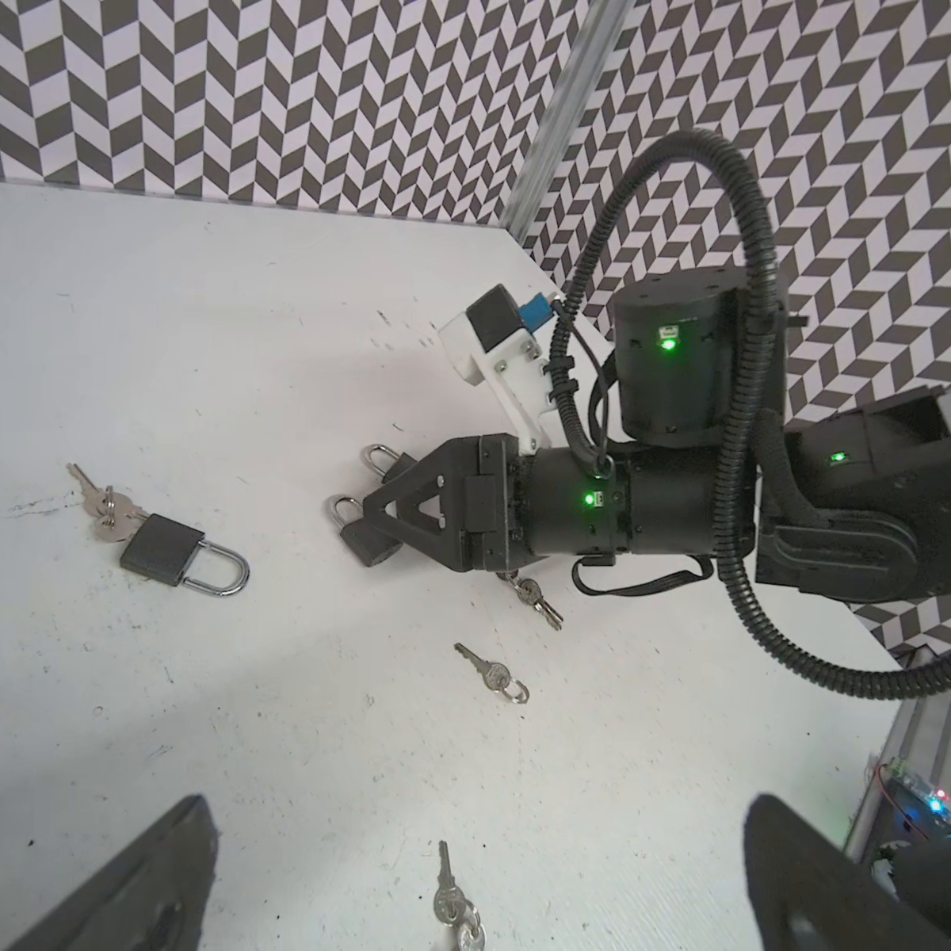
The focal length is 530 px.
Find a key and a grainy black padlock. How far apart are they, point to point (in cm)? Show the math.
Key: at (497, 675), depth ≈ 33.2 cm
Grainy black padlock: at (364, 540), depth ≈ 34.2 cm
Gap across the image ≈ 11.4 cm
Depth gap = 34.2 - 33.2 = 1.0 cm
Straight-line distance = sqrt(gap across the image^2 + depth gap^2) = sqrt(11.4^2 + 1.0^2) = 11.4 cm
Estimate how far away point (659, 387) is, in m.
0.22
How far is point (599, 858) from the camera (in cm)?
29.5
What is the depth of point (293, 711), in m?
0.27
